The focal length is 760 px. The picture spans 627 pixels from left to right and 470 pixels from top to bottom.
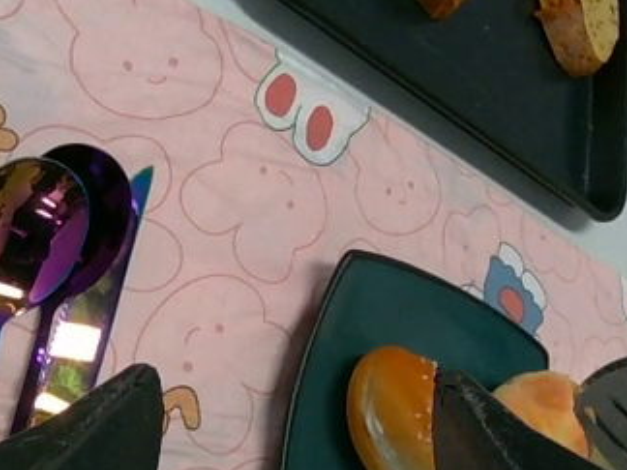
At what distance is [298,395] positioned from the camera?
31.5 cm

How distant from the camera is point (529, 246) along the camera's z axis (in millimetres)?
483

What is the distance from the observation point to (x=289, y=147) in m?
0.360

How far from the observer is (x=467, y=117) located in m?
0.424

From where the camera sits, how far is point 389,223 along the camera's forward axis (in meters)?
0.398

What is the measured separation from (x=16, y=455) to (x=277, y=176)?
10.37 inches

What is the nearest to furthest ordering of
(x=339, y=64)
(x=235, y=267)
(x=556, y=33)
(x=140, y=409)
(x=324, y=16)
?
(x=140, y=409) → (x=235, y=267) → (x=324, y=16) → (x=339, y=64) → (x=556, y=33)

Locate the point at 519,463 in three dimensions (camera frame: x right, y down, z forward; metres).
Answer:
(0.026, 0.028, 0.092)

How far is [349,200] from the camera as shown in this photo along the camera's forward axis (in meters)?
0.380

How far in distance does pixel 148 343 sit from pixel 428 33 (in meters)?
0.257

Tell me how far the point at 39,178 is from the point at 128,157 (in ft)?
0.202

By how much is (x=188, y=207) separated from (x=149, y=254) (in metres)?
0.028

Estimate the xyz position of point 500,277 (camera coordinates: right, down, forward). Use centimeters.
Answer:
(11.2, 2.6, 45.5)

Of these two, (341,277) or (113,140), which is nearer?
(113,140)

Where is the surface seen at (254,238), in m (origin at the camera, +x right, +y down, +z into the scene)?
(-0.026, 0.002, 0.336)

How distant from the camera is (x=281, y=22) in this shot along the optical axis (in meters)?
0.373

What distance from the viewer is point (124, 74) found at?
31.0 centimetres

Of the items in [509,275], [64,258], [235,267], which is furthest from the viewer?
[509,275]

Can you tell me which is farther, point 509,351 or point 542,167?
point 542,167

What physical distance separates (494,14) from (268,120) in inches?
8.71

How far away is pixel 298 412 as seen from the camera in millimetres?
314

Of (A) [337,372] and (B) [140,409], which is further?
(A) [337,372]

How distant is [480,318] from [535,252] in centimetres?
10.3
